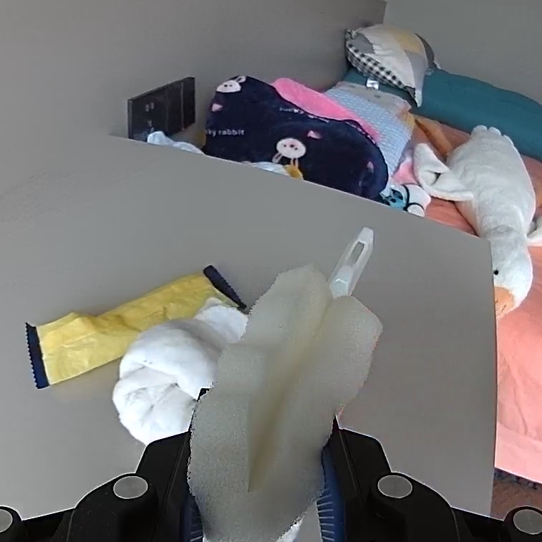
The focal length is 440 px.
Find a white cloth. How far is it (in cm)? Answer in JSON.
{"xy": [155, 379], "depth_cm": 20.7}
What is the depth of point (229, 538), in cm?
8.5
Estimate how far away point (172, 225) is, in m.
0.382
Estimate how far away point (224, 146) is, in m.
0.668
